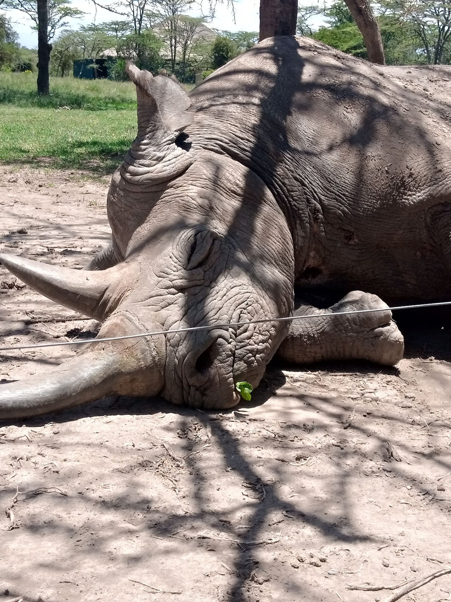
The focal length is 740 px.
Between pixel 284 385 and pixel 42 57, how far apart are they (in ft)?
83.2

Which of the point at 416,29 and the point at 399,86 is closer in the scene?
the point at 399,86

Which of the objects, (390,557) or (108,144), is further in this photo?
(108,144)

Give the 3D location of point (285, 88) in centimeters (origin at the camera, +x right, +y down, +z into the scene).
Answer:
(44, -153, 533)

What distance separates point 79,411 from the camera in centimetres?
391

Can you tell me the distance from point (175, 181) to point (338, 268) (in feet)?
4.68

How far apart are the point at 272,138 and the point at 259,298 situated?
143 cm

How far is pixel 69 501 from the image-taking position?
10.2ft

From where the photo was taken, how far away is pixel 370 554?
9.39 feet

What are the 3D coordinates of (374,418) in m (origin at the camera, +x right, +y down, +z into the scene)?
(0.85, 0.67, 4.20)

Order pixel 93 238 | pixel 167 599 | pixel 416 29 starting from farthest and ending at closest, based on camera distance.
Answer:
1. pixel 416 29
2. pixel 93 238
3. pixel 167 599

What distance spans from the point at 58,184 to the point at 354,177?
6297 millimetres

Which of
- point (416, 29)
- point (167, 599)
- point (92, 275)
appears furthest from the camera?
point (416, 29)

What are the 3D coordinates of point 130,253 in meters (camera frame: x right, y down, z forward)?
(-0.56, -0.28, 4.32)

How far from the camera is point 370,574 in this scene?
108 inches

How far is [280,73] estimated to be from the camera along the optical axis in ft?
17.9

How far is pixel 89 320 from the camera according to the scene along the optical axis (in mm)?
5621

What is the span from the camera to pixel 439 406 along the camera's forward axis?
14.6 feet

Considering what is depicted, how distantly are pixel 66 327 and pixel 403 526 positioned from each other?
3.14 meters

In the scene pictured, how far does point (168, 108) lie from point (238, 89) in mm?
778

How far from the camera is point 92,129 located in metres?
17.3

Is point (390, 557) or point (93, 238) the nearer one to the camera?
point (390, 557)

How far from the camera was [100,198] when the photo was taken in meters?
9.77
